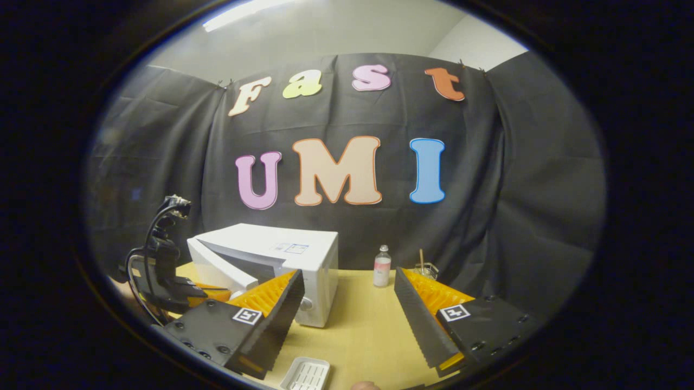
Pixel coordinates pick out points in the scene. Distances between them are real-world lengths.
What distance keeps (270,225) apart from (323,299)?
545 millimetres

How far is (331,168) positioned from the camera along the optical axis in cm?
69.9

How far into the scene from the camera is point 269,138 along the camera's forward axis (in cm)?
73.7

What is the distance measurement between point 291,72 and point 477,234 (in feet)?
4.633

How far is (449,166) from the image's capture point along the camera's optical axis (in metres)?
0.638

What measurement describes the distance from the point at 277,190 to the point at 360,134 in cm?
46.4

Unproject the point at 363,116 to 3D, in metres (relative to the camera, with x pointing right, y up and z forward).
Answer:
(0.064, 0.408, 0.669)

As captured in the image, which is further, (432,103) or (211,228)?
(211,228)

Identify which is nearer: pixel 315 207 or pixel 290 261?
pixel 290 261

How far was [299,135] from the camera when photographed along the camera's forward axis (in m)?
0.716

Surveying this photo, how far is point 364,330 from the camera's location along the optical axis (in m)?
0.347

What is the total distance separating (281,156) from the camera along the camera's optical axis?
0.732 metres

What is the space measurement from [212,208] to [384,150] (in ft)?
3.338

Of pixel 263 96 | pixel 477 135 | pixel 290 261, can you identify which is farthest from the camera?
pixel 263 96

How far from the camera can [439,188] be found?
2.143 feet

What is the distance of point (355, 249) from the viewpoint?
2.371ft

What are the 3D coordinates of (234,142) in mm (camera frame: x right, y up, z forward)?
(-638, 359, 765)
